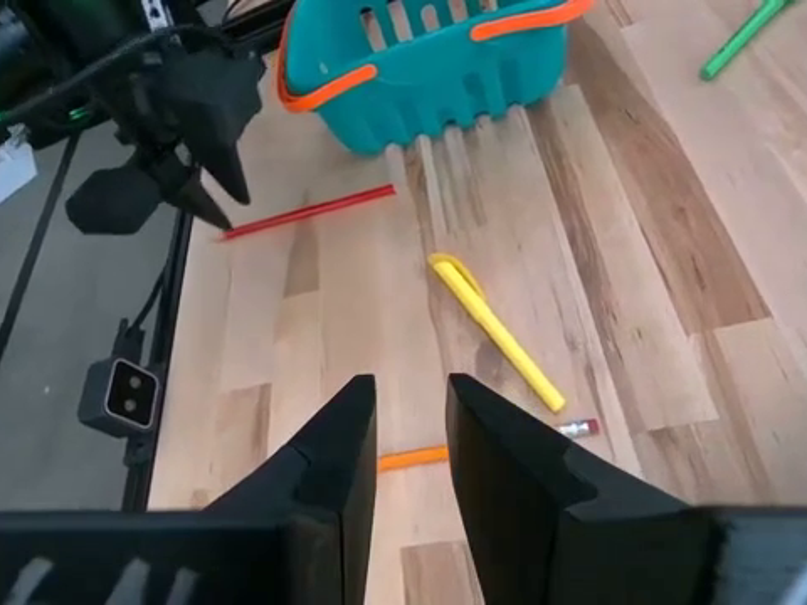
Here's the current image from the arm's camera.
### Can you confirm the yellow pen at column 449, row 269 lies to the right of the end effector? Format: JSON
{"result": true}

### how much further does the gripper need to advance to be level with the yellow pen at column 449, row 269
In inches, please. Format: JSON
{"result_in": 10.2}

